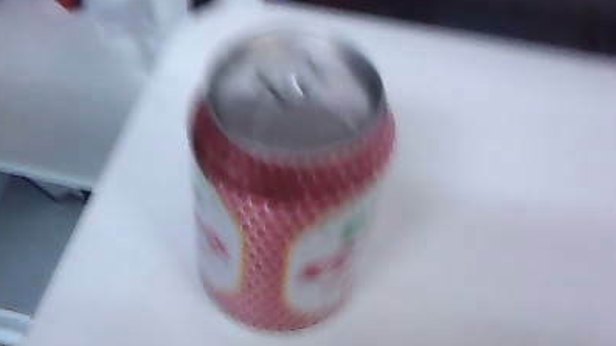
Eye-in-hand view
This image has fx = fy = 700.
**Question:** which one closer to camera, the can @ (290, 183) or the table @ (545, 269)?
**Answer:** the can

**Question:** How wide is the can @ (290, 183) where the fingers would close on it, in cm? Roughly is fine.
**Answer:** about 6 cm

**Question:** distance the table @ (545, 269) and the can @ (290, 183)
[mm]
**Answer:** about 158 mm

